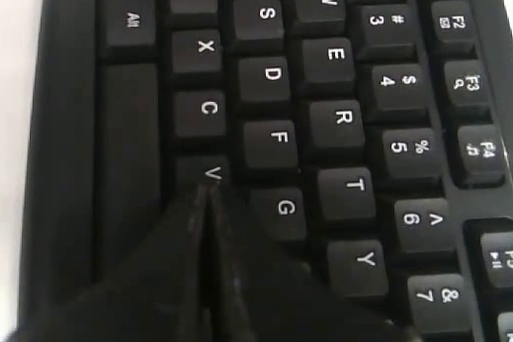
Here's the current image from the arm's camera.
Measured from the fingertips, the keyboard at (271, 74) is 5 centimeters away.
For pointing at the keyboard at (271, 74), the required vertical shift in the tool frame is up.
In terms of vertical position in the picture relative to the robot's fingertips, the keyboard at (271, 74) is further up.
